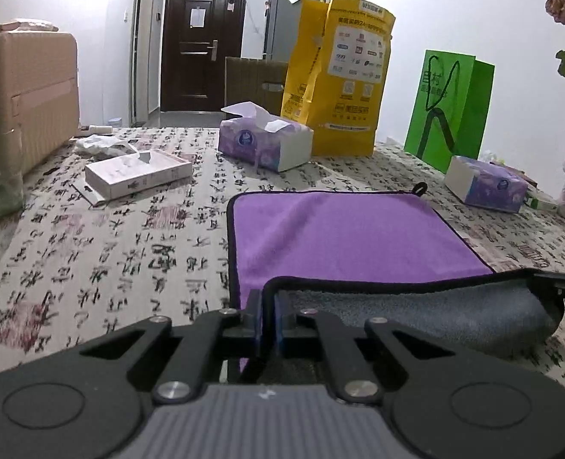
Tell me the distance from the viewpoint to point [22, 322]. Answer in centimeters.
around 17.2 cm
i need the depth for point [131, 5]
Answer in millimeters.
around 2396 mm
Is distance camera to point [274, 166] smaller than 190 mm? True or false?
false
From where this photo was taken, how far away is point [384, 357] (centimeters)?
around 7.7 cm
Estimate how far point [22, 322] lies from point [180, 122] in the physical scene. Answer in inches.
around 152.1 in
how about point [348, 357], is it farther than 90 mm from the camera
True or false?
false
